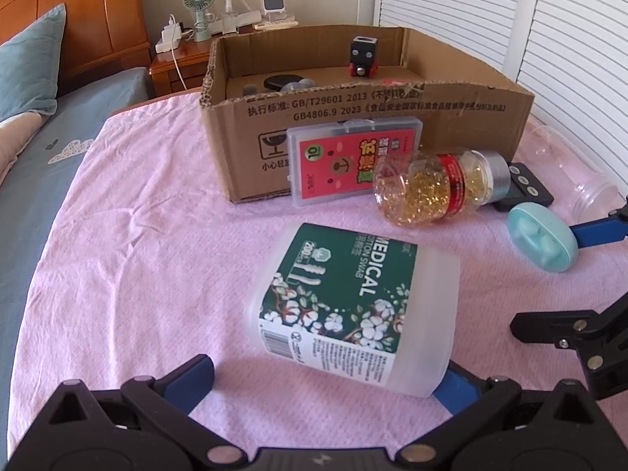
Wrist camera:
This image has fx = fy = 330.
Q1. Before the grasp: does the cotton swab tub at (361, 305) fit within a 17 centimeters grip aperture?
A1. yes

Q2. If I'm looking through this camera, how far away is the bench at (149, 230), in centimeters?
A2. approximately 20.5 centimeters

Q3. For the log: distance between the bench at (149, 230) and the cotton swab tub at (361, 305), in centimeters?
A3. approximately 16.3 centimeters

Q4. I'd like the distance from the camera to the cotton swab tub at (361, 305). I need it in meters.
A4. approximately 0.124 meters

